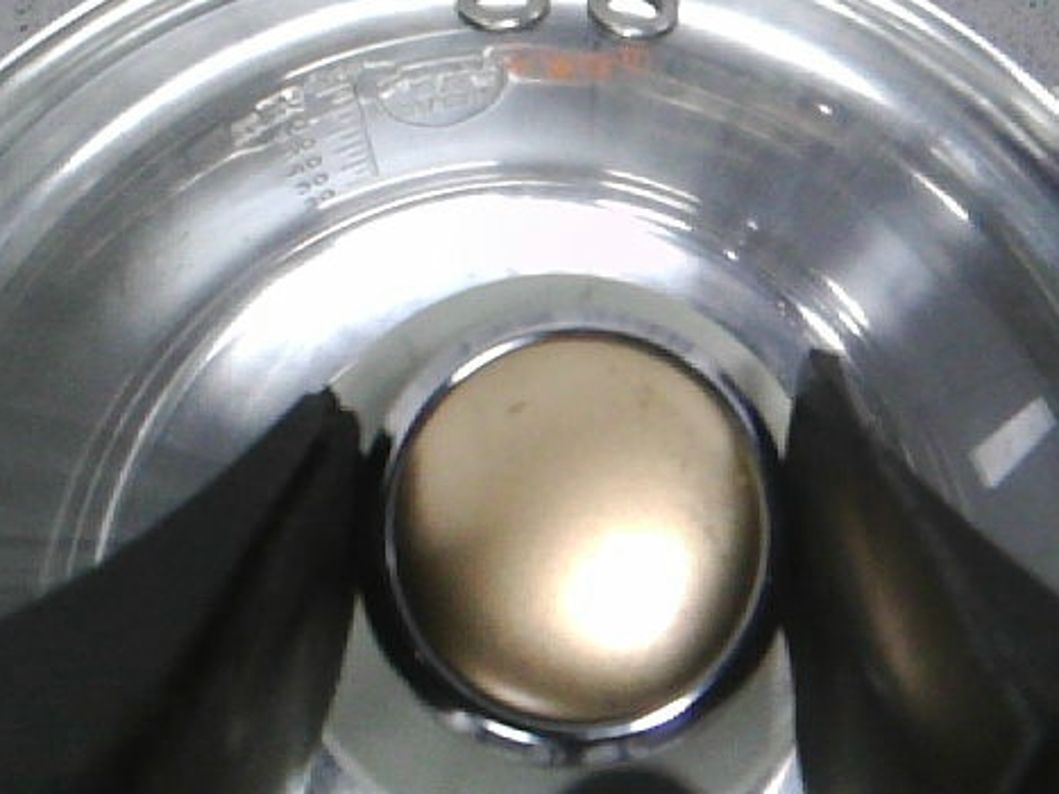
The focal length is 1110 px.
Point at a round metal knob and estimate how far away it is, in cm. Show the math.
Location: (577, 493)
Opposite edges: (577, 336), (577, 731)
Apparent size = 731 - 336 = 395 px
Actual size ≈ 3.7 cm
Depth = focal length * actual size / apparent size = 1110 * 3.7 / 395 = 10.4 cm
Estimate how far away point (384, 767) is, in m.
0.11
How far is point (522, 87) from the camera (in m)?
0.22
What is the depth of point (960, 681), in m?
0.08
